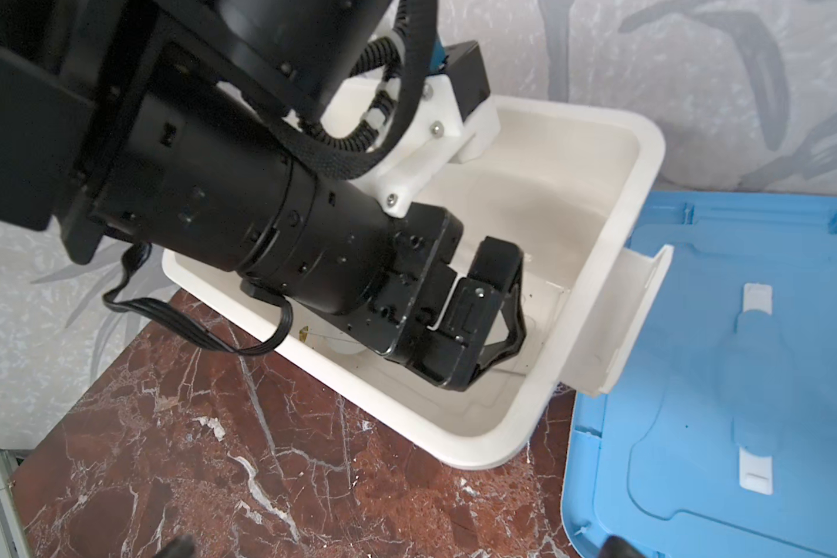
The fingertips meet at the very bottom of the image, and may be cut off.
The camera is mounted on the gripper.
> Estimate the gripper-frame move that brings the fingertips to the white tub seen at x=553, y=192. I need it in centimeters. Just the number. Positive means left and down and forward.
(-13.3, -3.4, 26.4)
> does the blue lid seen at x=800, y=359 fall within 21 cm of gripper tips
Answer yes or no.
No
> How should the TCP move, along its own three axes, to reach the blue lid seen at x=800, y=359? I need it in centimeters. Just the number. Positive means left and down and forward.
(-32.1, 7.2, 20.0)
